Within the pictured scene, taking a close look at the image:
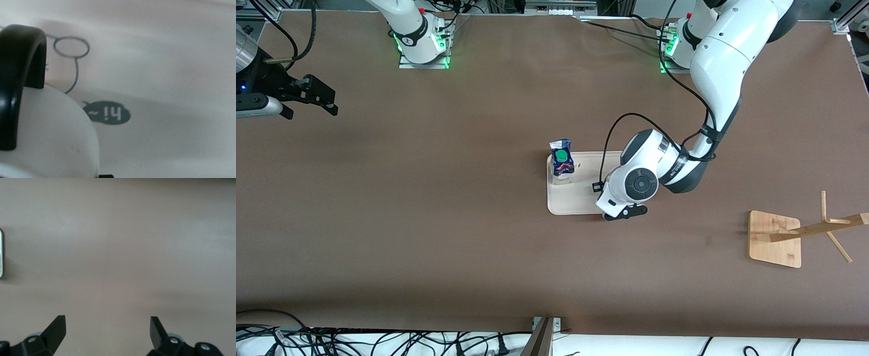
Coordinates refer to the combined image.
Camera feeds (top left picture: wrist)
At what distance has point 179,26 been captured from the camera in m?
0.173

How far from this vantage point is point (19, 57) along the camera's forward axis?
0.373ft

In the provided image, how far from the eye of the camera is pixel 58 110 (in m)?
0.150

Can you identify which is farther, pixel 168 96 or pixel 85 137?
pixel 168 96

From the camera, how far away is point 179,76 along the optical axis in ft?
0.611

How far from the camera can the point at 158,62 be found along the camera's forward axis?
0.182m

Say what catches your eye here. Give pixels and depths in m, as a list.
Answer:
- cream tray (226,75): 0.185 m
- white cup (40,142): 0.126 m

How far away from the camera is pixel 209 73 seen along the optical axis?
0.185 m

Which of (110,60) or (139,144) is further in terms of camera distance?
(139,144)

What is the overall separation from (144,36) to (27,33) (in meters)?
0.072

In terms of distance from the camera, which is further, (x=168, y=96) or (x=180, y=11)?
(x=168, y=96)

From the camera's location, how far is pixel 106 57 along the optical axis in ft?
0.597

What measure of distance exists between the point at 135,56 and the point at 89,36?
2.8 centimetres

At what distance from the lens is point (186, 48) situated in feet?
0.584

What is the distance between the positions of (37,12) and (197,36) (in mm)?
86

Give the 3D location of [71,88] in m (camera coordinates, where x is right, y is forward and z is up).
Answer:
(-0.027, 0.191, 0.000)

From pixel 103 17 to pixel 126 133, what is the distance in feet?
0.242

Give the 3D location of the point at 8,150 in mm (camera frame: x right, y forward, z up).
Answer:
(-38, 115, -21)
